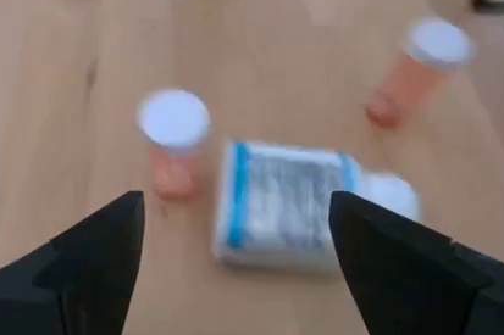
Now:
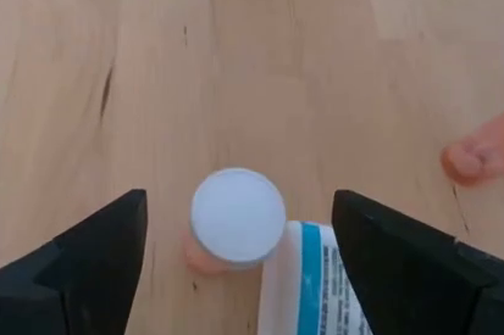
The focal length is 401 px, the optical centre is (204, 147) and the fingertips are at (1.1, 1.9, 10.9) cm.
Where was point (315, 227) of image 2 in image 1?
[245, 144]
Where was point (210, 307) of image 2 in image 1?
[178, 233]
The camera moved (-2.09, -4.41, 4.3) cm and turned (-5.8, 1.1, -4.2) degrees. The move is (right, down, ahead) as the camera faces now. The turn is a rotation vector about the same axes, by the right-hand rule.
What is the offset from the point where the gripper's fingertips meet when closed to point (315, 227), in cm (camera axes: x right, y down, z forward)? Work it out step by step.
Match in image 1: (245, 144)
Lens distortion: small
With the camera's turn undone = (245, 144) rotated by (5.8, -1.1, 4.2) degrees = (239, 106)
Disparity in y = 106 − 227 = -121 px
Pixels from centre = 106 − 147 = -41 px
Depth = (focal length × move down − pixels from centre × move ahead) ÷ disparity = (401 × (-4.41) − (-41) × 4.3) ÷ (-121) = (-1768.41 − (-176.3)) ÷ (-121) = -1592.11 ÷ (-121) = 13.2 cm
Right of the camera = (x − centre x) × depth ÷ focal length = (315 − 204) × 13.2 ÷ 401 = 3.7 cm
Down from the camera = (y − centre y) × depth ÷ focal length = (227 − 147) × 13.2 ÷ 401 = 2.6 cm
From the fingertips = (right, down, depth) − fingertips = (3.7, 2.6, 13.2) − (1.1, 1.9, 10.9) = (2.6, 0.7, 2.3) cm
Is that point where the fingertips would close? no
